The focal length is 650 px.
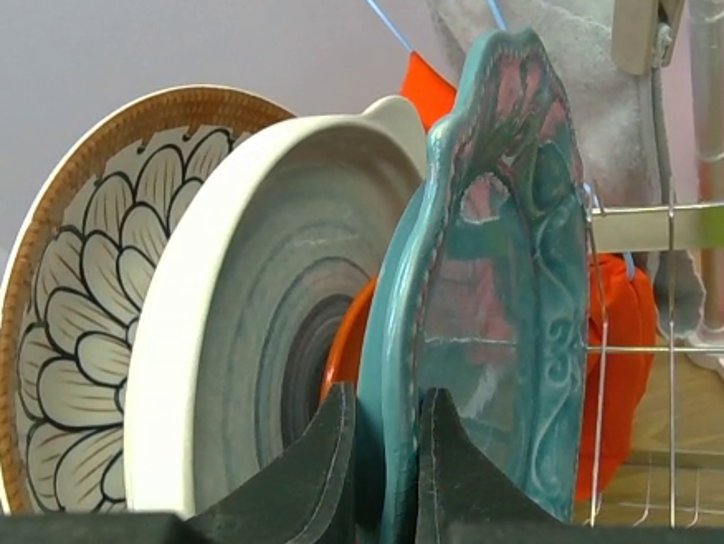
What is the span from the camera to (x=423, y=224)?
0.120m

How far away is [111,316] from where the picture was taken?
20.8cm

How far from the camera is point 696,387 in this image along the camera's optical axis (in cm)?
59.5

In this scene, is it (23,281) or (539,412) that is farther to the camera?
(539,412)

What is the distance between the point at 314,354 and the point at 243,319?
0.037 meters

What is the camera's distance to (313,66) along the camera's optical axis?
61.4 cm

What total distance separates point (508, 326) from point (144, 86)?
1.633 ft

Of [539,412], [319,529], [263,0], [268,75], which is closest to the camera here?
[319,529]

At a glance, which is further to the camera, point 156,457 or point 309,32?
point 309,32

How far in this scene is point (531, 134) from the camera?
0.199 m

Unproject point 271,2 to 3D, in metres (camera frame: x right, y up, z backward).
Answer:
(-0.075, 0.227, -0.573)

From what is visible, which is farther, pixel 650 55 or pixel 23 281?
pixel 650 55

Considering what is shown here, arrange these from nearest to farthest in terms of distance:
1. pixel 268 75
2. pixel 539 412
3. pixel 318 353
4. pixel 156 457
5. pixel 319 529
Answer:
pixel 319 529
pixel 156 457
pixel 318 353
pixel 539 412
pixel 268 75

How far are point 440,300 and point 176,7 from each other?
486mm

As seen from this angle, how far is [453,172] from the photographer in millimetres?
128

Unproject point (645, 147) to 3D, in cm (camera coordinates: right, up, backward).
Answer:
(12.9, 5.6, -28.7)

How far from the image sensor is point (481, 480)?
87 millimetres

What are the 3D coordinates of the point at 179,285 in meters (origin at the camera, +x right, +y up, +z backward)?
(-0.039, -0.003, -0.143)

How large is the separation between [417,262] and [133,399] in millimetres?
68

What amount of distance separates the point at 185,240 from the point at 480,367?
10.8 centimetres

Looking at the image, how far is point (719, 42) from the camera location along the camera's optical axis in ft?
1.271

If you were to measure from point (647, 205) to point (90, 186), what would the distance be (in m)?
0.249

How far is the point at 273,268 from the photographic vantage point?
0.183 metres
